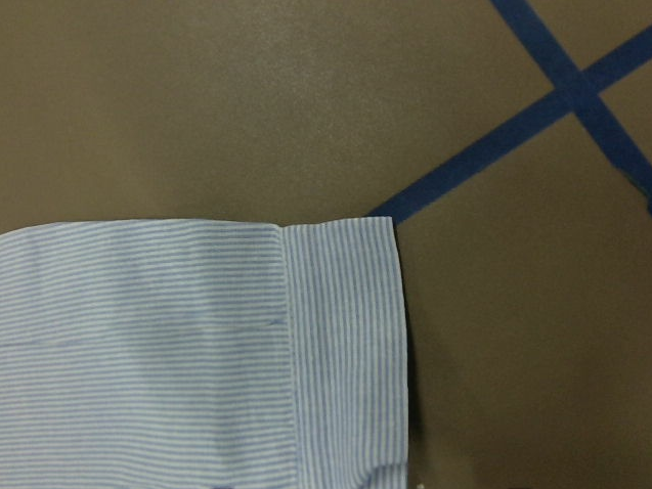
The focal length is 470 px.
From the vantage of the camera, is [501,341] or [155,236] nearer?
[501,341]

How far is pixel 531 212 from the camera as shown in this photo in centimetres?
16.8

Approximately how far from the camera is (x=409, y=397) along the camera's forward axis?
6.82 inches

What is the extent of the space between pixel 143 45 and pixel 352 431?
7.13 inches

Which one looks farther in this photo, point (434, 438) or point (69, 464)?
point (69, 464)

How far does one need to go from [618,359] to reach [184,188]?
0.174 meters

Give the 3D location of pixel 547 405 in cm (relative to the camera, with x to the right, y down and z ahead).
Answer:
(7.6, 5.6, 16.3)

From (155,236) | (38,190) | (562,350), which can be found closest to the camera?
(562,350)

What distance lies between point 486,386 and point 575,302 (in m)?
0.042

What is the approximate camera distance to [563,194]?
0.166 m

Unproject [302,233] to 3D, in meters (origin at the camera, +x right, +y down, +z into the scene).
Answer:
(-0.009, -0.004, 0.181)

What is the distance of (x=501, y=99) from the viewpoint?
0.172 metres

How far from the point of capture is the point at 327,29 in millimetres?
188

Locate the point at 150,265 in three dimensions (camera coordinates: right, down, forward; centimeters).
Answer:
(-7.1, 0.9, 19.3)

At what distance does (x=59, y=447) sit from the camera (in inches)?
7.99

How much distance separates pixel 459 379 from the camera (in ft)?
0.558

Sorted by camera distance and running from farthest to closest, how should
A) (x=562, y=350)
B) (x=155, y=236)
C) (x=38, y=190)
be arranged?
1. (x=38, y=190)
2. (x=155, y=236)
3. (x=562, y=350)

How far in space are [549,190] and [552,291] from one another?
0.035 meters

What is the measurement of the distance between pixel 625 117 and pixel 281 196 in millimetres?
126

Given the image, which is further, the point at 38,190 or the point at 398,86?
the point at 38,190

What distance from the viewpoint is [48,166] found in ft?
0.702

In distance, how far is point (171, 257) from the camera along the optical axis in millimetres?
190

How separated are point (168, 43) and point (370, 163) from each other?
10.4cm
